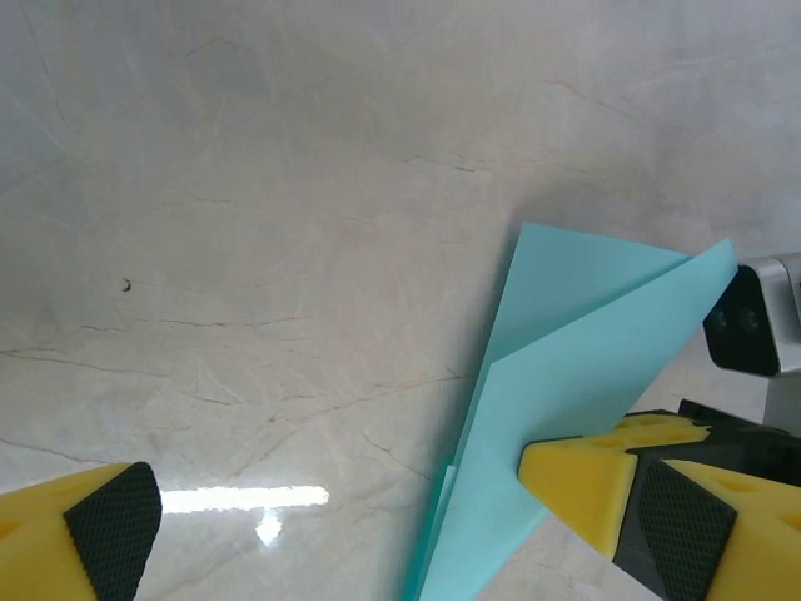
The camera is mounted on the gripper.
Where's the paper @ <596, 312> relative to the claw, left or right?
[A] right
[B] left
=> A
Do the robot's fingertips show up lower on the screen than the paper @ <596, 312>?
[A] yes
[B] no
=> A
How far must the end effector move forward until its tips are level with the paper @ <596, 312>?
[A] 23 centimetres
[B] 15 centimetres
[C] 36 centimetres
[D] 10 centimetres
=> D
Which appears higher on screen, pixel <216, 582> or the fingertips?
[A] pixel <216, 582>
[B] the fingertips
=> B
